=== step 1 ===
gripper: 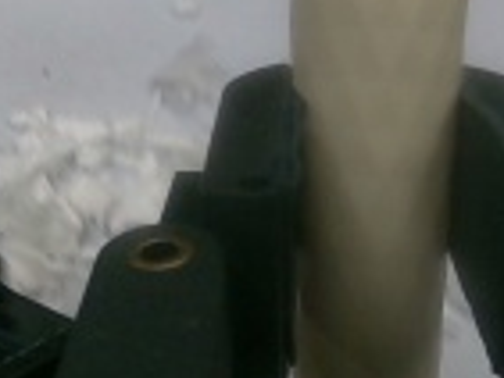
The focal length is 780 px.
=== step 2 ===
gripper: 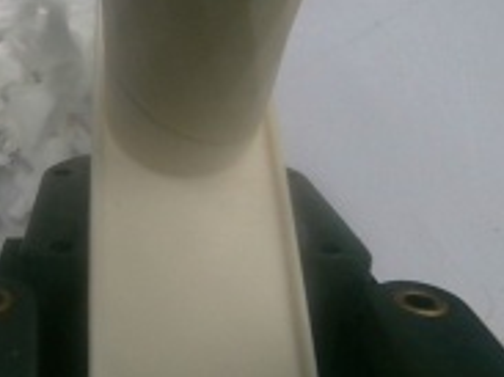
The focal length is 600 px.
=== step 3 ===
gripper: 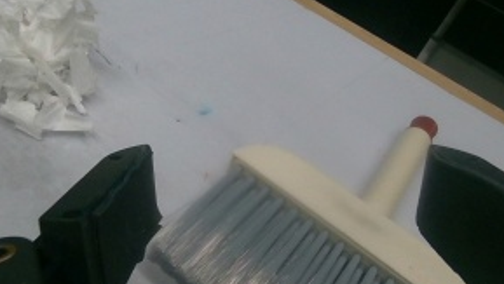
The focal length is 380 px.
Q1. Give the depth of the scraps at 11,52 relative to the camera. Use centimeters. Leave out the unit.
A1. 21.0

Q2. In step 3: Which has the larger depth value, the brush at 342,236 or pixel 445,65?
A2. pixel 445,65

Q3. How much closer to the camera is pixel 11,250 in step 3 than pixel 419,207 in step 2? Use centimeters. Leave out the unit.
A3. 17.5

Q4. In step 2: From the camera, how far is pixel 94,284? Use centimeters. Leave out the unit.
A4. 7.6

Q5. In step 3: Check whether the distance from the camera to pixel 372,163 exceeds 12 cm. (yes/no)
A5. yes

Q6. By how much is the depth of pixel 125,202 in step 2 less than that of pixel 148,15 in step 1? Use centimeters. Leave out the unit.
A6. 29.1

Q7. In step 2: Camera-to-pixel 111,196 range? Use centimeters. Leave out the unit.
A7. 8.5

